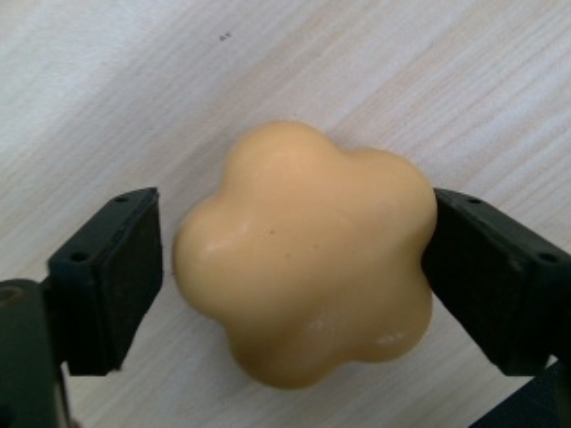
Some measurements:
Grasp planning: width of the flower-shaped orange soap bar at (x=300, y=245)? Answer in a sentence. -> I'd say 5.7 cm.
